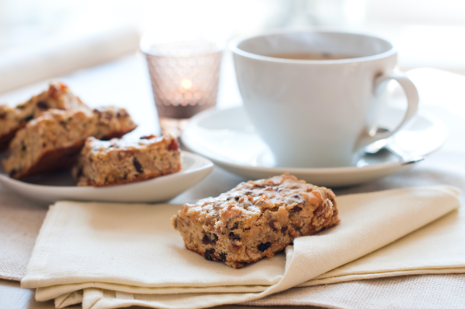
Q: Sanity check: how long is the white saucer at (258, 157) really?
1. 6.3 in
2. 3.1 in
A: 1
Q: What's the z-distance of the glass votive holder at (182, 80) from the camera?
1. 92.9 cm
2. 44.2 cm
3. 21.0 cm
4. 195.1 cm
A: 2
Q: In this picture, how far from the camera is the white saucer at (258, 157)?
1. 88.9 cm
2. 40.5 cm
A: 2
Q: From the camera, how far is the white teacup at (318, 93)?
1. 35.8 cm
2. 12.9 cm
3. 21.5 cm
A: 1
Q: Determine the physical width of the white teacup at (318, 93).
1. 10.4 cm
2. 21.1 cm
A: 1
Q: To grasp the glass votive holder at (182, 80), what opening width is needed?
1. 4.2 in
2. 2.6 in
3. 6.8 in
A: 2
